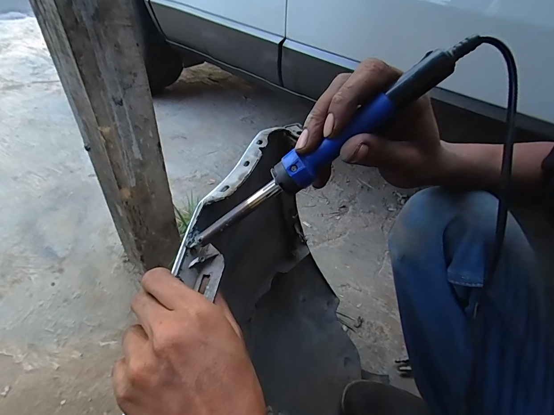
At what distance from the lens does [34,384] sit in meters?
0.567

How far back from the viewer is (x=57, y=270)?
0.709 meters

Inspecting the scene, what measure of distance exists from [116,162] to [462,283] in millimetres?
515

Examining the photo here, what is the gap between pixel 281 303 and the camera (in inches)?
24.20

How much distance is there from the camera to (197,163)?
1048 millimetres

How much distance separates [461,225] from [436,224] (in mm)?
22

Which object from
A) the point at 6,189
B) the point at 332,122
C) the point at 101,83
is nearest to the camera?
the point at 332,122

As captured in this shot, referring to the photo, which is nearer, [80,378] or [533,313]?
[533,313]

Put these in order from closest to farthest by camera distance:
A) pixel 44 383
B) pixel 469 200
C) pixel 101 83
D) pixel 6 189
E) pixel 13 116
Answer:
pixel 469 200 < pixel 101 83 < pixel 44 383 < pixel 6 189 < pixel 13 116

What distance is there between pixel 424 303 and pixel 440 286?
1.47 inches

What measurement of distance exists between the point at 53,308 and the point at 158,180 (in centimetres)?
38.2

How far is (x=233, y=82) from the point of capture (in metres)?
1.619

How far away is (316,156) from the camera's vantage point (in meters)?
0.208

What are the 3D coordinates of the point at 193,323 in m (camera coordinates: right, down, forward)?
(-0.053, 0.073, 0.189)

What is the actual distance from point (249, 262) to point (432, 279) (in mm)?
281

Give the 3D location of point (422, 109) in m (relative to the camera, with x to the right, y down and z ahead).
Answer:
(0.104, -0.070, 0.214)

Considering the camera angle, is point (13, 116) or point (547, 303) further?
point (13, 116)

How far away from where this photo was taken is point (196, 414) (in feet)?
0.564

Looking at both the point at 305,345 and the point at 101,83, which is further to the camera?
the point at 305,345

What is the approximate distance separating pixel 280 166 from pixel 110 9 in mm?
355

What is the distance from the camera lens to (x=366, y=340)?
0.665 meters

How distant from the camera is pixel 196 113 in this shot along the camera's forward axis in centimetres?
138.3

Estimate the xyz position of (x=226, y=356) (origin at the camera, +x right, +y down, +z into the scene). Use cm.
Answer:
(-3.2, 9.4, 19.0)
